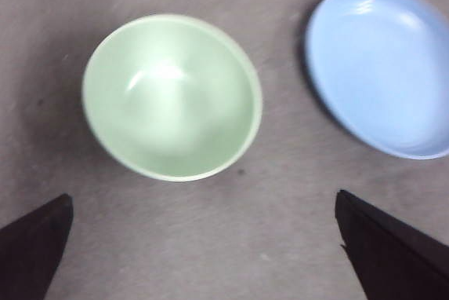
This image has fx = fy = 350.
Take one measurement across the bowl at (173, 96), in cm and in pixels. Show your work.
True size ~ 13.8 cm
Opposite edges: (109, 34), (235, 161)
Size in the image = sqrt((235 - 109)**2 + (161 - 34)**2) = 179 px
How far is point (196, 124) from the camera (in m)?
0.33
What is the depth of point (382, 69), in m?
0.39
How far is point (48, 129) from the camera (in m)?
0.30
